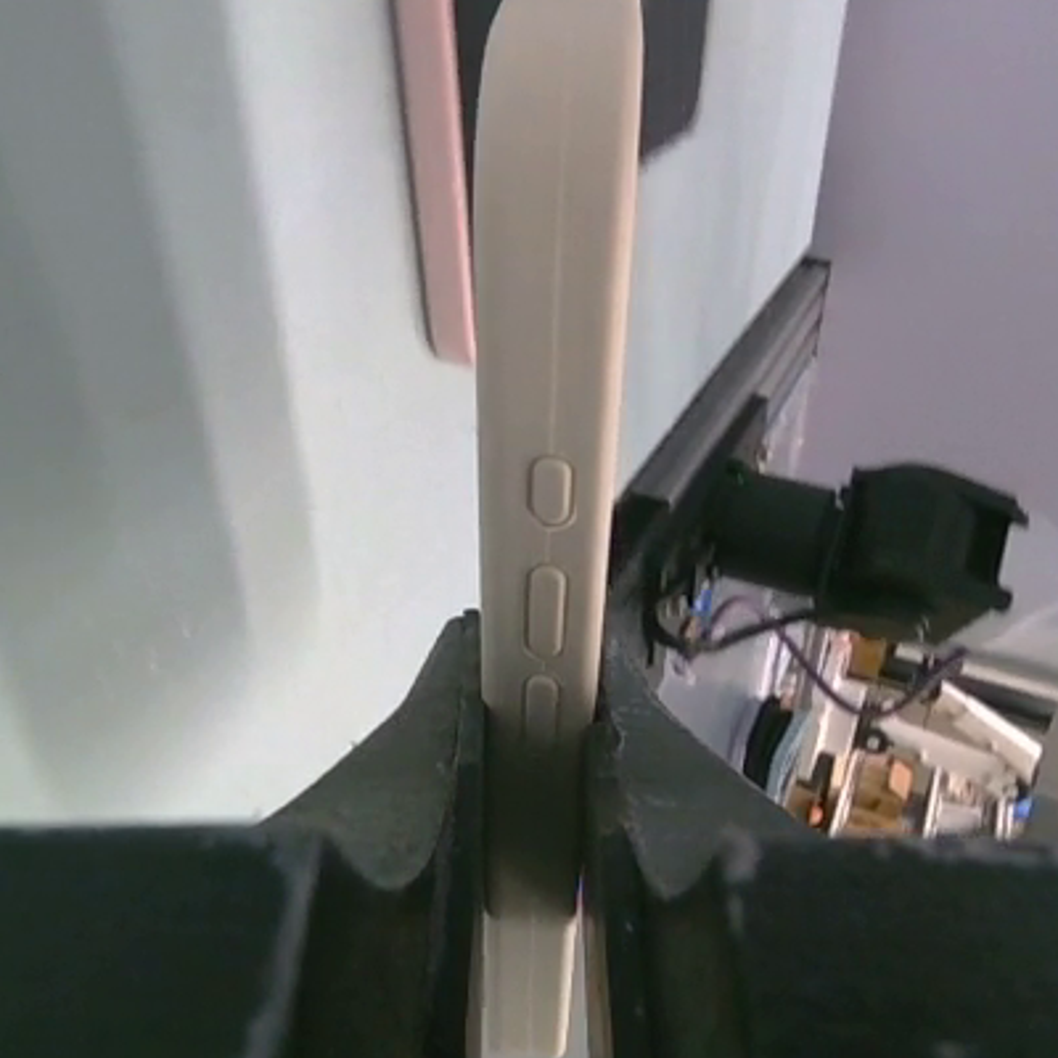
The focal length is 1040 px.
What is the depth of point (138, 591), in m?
0.175
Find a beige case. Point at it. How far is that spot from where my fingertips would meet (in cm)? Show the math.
Where the fingertips would meet: at (538, 641), depth ~ 14.9 cm
Beige case: at (562, 62), depth ~ 7.6 cm
Ahead = object depth - fingertip depth = 7.6 - 14.9 = -7.3 cm
Right of the fingertips ~ 0.3 cm
Down from the fingertips ~ -5.1 cm
Distance = sqrt(ahead**2 + right**2 + down**2) = sqrt((-7.3)**2 + 0.3**2 + (-5.1)**2) = 8.9 cm
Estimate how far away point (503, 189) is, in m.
0.077
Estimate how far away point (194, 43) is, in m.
0.157
